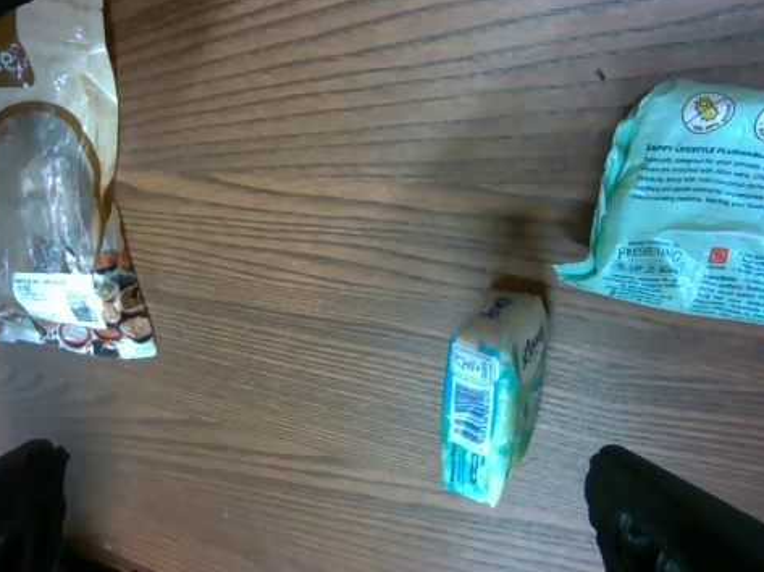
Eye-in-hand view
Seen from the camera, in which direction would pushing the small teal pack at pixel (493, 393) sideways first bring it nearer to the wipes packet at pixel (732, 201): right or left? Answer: right
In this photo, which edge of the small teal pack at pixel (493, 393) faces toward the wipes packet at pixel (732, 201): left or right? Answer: right
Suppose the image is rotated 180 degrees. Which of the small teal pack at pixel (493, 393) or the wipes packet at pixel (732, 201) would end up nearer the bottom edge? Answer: the wipes packet
